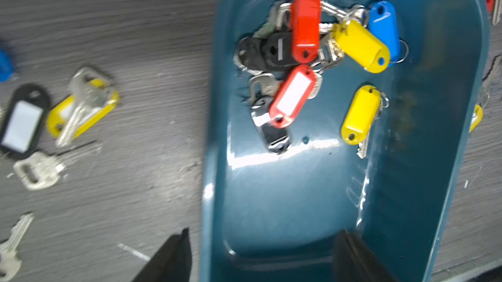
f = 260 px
Question: Which direction, right or left, do you sweep the black tag located at [28, 109] to get it farther from the gripper, as the camera sees it?
Answer: left

Question: Put a dot at the midpoint of the red-tagged key located at [291, 97] and the black tag located at [28, 109]: is the black tag located at [28, 109] to the dot's left or right?
Answer: left

